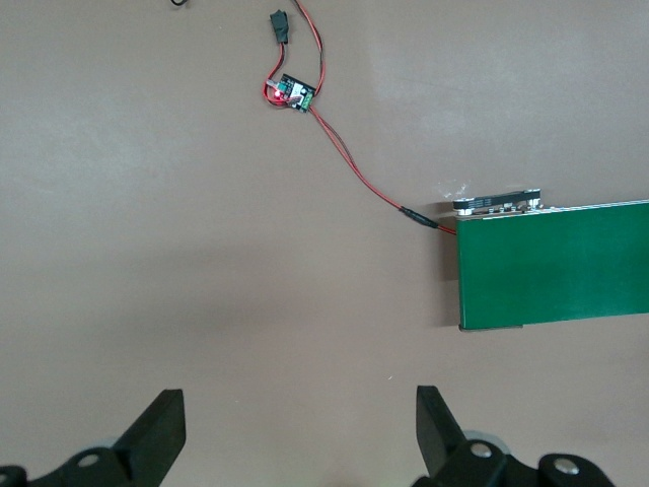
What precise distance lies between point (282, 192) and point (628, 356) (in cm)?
58.5

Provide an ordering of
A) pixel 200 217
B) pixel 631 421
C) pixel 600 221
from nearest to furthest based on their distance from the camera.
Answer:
1. pixel 600 221
2. pixel 200 217
3. pixel 631 421

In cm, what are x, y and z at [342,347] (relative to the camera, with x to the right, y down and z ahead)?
(2.3, 15.4, 60.9)

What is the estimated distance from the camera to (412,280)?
23.06 inches

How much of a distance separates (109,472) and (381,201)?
500mm

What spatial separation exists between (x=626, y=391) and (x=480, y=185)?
407mm

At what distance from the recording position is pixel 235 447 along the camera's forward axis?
2.129ft

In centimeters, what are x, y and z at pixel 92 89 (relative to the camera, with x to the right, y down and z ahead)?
(-32.7, -22.0, 54.2)

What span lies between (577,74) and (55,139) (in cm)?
73.1

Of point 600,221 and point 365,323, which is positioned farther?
point 365,323

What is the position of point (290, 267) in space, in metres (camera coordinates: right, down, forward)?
(-0.055, 0.029, 0.586)

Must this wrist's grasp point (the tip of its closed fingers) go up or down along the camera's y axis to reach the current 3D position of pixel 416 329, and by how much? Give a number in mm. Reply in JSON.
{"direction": "down", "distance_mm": 62}

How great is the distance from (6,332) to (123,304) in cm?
19.8

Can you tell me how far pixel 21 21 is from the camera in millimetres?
526

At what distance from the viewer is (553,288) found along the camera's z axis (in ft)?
1.674

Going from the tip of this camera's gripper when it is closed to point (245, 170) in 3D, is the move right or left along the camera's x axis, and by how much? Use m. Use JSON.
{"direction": "left", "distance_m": 0.106}

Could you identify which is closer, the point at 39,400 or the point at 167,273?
the point at 167,273

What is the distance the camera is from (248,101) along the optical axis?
1.776 ft

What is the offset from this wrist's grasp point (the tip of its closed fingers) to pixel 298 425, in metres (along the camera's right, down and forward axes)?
(-0.037, 0.227, 0.474)

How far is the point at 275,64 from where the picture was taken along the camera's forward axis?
53.0 centimetres

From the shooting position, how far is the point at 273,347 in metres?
0.612

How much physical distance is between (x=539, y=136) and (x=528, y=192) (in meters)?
0.089

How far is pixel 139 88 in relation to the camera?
541mm

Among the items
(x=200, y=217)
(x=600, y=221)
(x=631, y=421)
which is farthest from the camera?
(x=631, y=421)

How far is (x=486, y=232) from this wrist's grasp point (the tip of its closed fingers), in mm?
407

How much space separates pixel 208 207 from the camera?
1.874 feet

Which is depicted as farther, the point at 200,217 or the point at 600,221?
the point at 200,217
